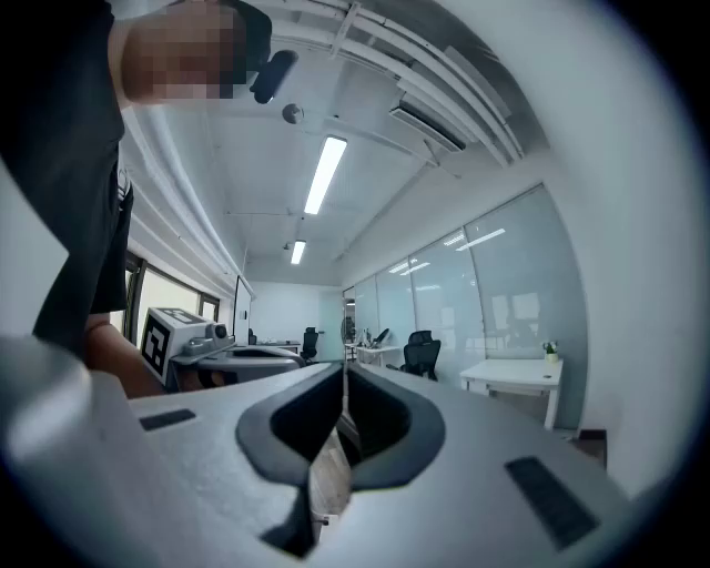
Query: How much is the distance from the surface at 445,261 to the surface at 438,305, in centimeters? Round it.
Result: 60 cm
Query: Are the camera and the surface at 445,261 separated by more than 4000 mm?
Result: no
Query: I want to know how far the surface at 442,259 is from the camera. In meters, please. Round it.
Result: 2.07 m
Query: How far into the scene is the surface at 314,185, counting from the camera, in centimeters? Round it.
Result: 165 cm
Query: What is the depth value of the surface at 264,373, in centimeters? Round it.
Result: 13 cm
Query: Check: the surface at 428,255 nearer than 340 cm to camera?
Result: yes
